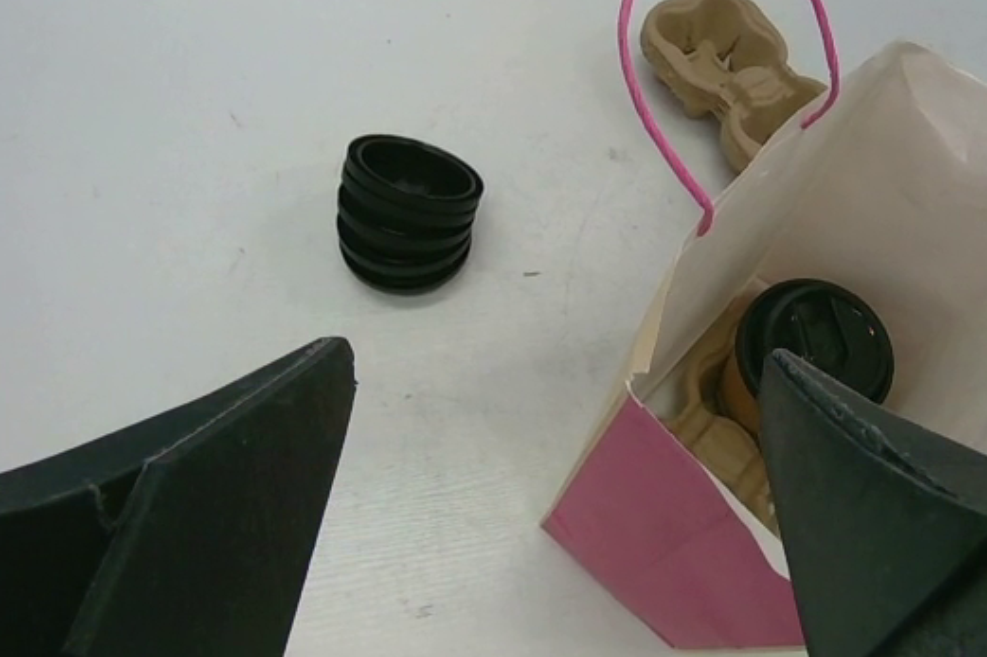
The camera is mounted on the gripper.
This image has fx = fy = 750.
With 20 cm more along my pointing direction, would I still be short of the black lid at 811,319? no
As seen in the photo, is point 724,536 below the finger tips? yes
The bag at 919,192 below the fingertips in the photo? no
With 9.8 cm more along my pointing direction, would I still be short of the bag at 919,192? yes
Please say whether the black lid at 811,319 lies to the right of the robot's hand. yes
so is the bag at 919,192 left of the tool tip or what no
